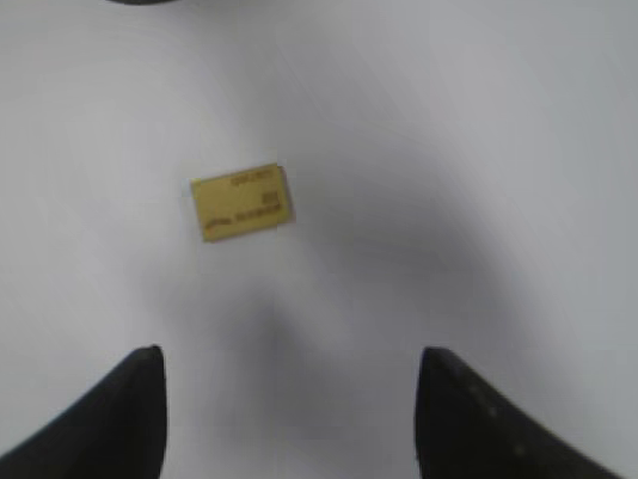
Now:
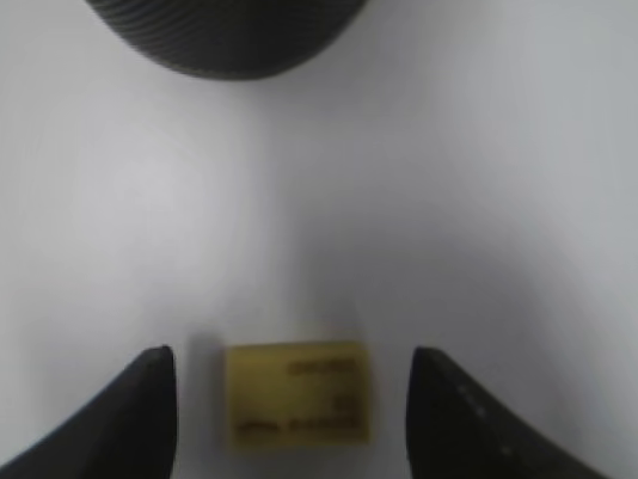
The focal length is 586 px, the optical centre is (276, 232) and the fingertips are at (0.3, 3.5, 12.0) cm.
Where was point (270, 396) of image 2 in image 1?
[223, 202]
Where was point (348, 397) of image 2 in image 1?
[271, 193]
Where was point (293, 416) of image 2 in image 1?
[239, 211]
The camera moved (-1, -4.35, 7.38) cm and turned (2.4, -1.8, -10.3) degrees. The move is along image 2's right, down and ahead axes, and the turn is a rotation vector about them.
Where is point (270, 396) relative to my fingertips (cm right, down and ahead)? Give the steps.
Match in image 1: (223, 202)
Lens distortion: small
Without the rotation = (223, 202) rotated by (-2.4, 1.8, 10.3) degrees = (245, 219)
Parallax in y = 219 - 396 = -177 px
Pixels from centre = 219 - 232 = -13 px
Depth = (focal length × move down - pixels from centre × move ahead) / parallax = (586 × (-4.35) - (-13) × 7.38) / (-177) = (-2549.1 - (-95.94)) / (-177) = -2453.16 / (-177) = 13.9 cm
Right of the camera = (x - centre x) × depth / focal length = (270 - 276) × 13.9 / 586 = -0.1 cm
Down from the camera = (y - centre y) × depth / focal length = (396 - 232) × 13.9 / 586 = 3.9 cm
Offset = (right, down, depth) - fingertips = (-0.1, 3.9, 13.9) - (0.3, 3.5, 12.0) = (-0.4, 0.4, 1.9) cm
Between the fingers? no
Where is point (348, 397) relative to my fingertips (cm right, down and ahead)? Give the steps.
Match in image 1: (271, 193)
Lens distortion: small
Without the rotation = (271, 193) rotated by (-2.4, 1.8, 10.3) degrees = (294, 219)
Parallax in y = 219 - 397 = -178 px
Pixels from centre = 219 - 232 = -13 px
Depth = (focal length × move down - pixels from centre × move ahead) / parallax = (586 × (-4.35) - (-13) × 7.38) / (-178) = (-2549.1 - (-95.94)) / (-178) = -2453.16 / (-178) = 13.8 cm
Right of the camera = (x - centre x) × depth / focal length = (348 - 276) × 13.8 / 586 = 1.7 cm
Down from the camera = (y - centre y) × depth / focal length = (397 - 232) × 13.8 / 586 = 3.9 cm
Offset = (right, down, depth) - fingertips = (1.7, 3.9, 13.8) - (0.3, 3.5, 12.0) = (1.4, 0.4, 1.8) cm
Between the fingers? no
